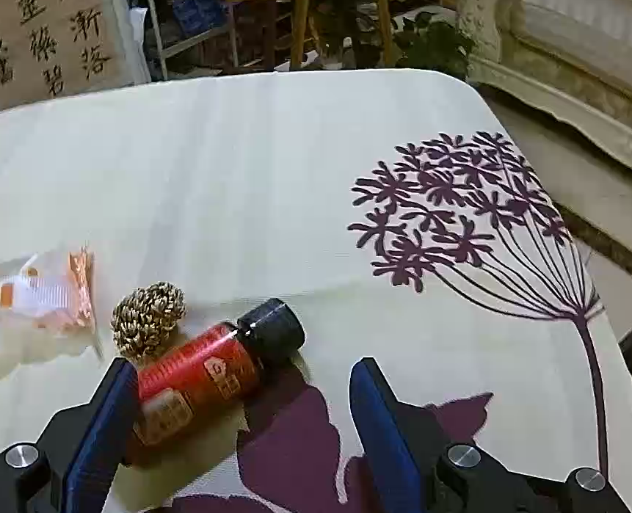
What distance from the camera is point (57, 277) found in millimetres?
161

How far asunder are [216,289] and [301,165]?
3.27 inches

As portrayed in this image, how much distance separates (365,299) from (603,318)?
10.2cm

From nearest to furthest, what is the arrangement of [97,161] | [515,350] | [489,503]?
[489,503]
[515,350]
[97,161]

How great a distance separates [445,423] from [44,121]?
0.31 meters

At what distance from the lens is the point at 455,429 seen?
0.13 meters

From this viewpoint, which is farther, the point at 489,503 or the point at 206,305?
the point at 206,305

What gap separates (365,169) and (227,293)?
9.5 centimetres

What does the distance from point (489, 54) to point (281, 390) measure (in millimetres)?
1478

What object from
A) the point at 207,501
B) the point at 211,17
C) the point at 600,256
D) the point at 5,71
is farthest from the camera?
the point at 211,17

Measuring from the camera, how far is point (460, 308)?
16.5 centimetres

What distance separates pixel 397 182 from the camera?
21.4 cm

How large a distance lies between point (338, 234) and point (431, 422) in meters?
0.11

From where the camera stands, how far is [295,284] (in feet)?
0.57

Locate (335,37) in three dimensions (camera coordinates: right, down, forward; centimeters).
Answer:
(7.0, -60.6, 116.1)

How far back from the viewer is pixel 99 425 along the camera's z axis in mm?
84

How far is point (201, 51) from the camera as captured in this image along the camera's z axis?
1.28 metres

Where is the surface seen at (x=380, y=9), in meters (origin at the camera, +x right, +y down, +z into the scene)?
(0.185, -0.625, 1.029)

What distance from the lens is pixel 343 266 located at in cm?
17.9

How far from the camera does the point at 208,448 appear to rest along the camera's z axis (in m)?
0.13

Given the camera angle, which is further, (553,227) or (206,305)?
(553,227)

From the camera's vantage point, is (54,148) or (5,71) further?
(5,71)

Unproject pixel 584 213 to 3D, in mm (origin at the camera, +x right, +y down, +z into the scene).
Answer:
(771, -117, 1123)
